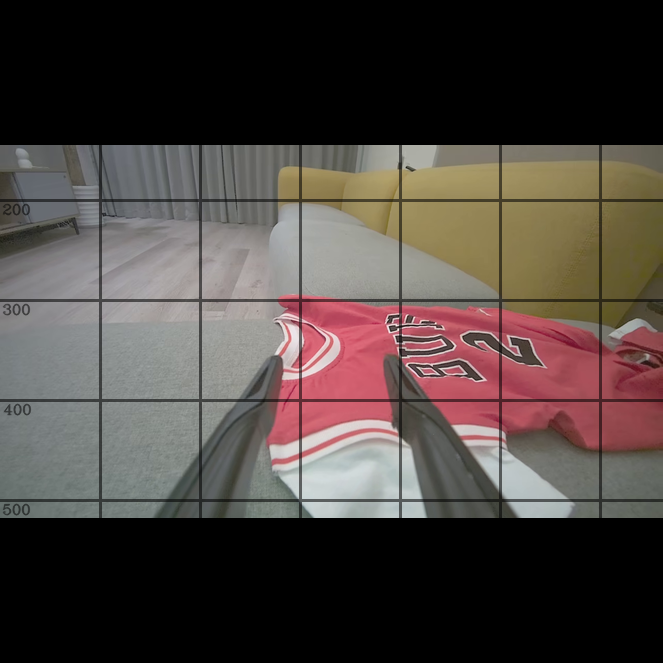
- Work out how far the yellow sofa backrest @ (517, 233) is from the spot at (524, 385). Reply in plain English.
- The vector from the yellow sofa backrest @ (517, 233) to the spot at (524, 385) has a length of 66.2 cm.
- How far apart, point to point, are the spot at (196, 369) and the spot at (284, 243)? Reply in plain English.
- The vector from the spot at (196, 369) to the spot at (284, 243) has a length of 80.1 cm.
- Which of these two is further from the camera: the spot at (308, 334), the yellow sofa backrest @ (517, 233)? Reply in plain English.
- Comparing how far the spot at (308, 334) and the yellow sofa backrest @ (517, 233) are from the camera, the farther is the yellow sofa backrest @ (517, 233).
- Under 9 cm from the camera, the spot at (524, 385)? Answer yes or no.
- no
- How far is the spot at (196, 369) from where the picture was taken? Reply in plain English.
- The spot at (196, 369) has a depth from the camera of 22.8 cm.
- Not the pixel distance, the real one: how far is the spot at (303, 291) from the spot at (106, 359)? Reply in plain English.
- The distance of the spot at (303, 291) from the spot at (106, 359) is about 39.5 cm.
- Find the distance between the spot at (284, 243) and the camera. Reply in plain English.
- From the lens, the spot at (284, 243) is about 92.6 cm away.
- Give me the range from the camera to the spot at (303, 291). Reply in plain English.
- Relative to the camera, the spot at (303, 291) sits at a depth of 57.4 cm.
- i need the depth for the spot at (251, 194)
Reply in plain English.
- The spot at (251, 194) sits 304.5 cm from the camera.
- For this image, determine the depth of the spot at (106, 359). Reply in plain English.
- Relative to the camera, the spot at (106, 359) sits at a depth of 23.5 cm.
